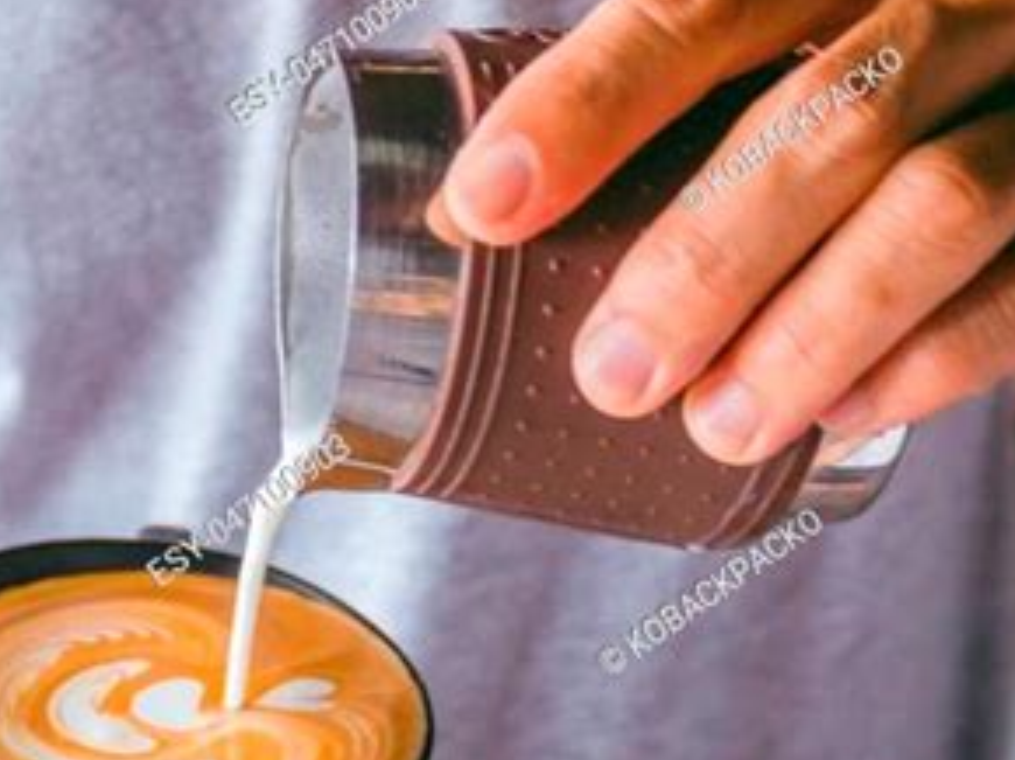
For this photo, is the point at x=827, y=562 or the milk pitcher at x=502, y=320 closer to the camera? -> The nearer one is the milk pitcher at x=502, y=320.
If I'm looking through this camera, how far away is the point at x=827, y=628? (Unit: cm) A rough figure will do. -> Close to 73 cm.
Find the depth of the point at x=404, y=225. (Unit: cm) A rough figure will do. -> Approximately 55 cm.
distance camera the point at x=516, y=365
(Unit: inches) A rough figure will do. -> 22 in.
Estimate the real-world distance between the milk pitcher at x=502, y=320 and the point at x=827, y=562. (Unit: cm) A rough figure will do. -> My estimate is 20 cm.
